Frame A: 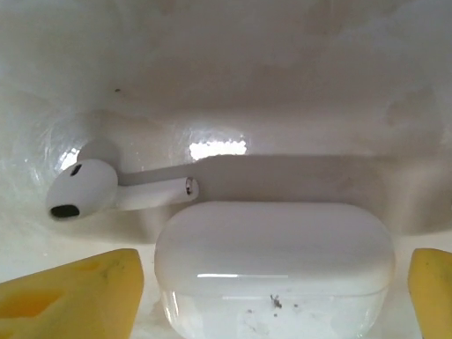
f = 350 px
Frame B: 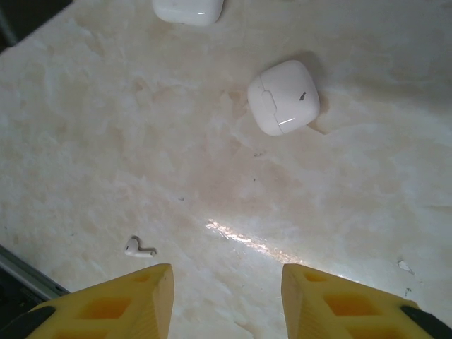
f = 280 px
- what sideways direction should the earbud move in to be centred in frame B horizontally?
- Right
